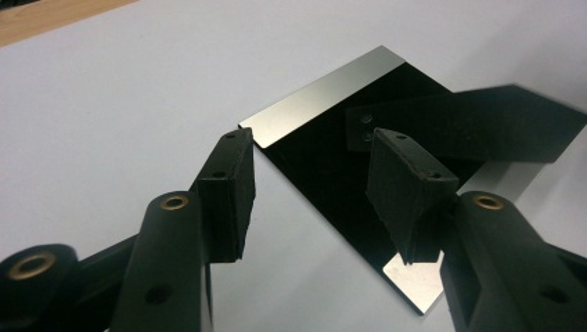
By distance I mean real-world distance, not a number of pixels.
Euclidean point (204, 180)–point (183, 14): 0.28 m
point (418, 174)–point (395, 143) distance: 0.02 m
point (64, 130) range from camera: 0.20 m
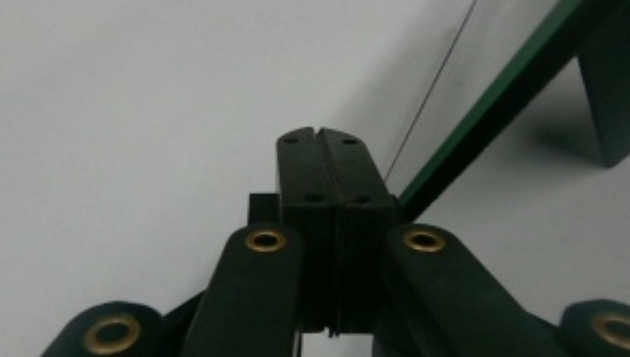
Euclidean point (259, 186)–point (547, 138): 0.12 m
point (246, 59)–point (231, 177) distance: 0.07 m
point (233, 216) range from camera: 0.16 m
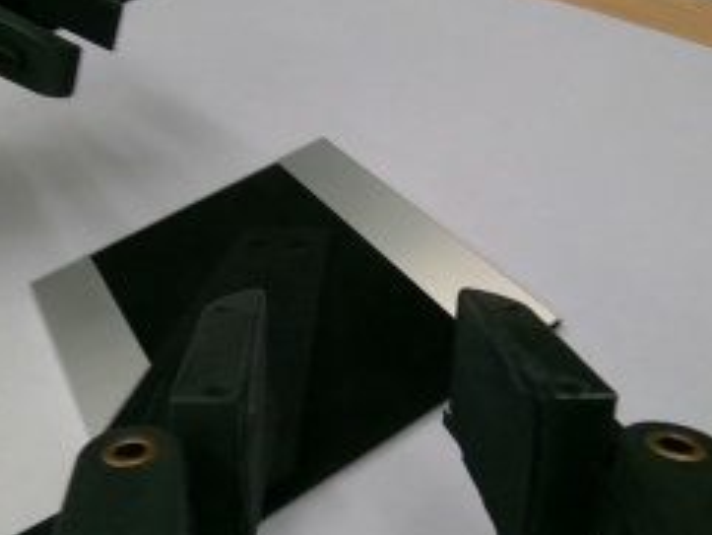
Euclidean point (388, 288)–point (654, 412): 0.10 m
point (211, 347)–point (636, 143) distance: 0.28 m
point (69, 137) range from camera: 0.37 m
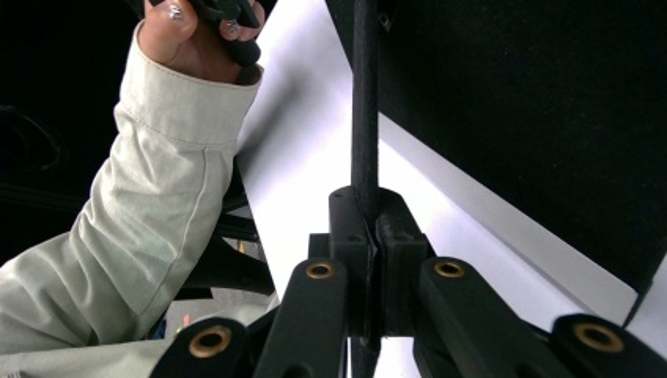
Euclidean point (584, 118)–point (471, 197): 0.06 m
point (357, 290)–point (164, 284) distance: 0.38 m
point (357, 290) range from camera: 0.08 m
